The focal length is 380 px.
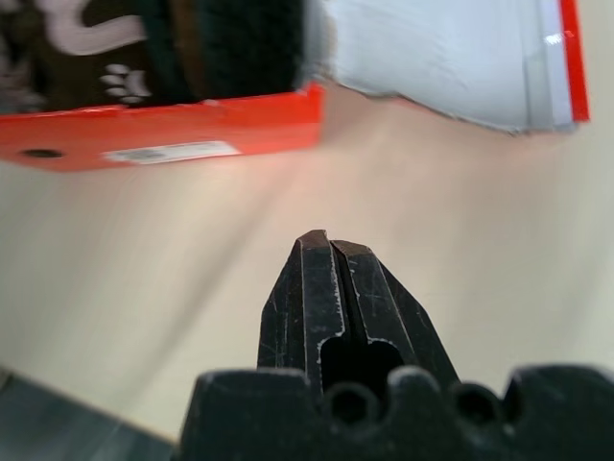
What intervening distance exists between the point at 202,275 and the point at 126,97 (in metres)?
0.089

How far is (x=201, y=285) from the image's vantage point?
0.628ft

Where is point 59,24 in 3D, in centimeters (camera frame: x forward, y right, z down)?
(15.2, -9.9, -8.3)

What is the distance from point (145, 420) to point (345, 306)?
166 mm

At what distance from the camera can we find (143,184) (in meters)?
0.197

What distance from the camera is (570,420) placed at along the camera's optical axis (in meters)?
0.049

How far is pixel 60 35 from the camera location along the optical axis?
0.152 m

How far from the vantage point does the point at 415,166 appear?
0.195 metres

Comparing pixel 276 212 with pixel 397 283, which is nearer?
pixel 397 283

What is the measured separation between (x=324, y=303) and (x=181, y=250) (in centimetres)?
14.3

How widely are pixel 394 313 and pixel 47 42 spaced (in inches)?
6.97

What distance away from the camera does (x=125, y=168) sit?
0.651ft

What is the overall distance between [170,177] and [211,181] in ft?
0.072

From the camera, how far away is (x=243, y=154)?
19.6 centimetres

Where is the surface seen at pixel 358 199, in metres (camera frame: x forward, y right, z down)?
(0.194, 0.029, -0.016)

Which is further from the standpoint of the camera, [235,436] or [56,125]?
[56,125]

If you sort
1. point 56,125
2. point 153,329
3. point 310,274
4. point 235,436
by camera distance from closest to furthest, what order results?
point 235,436 < point 310,274 < point 56,125 < point 153,329

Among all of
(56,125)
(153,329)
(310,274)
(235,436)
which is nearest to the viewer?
(235,436)

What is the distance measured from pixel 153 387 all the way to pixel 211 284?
0.190 ft

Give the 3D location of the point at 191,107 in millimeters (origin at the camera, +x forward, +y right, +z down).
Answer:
(135, -40, -44)

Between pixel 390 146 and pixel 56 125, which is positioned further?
pixel 390 146

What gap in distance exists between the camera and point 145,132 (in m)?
0.155

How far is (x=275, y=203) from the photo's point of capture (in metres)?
0.196
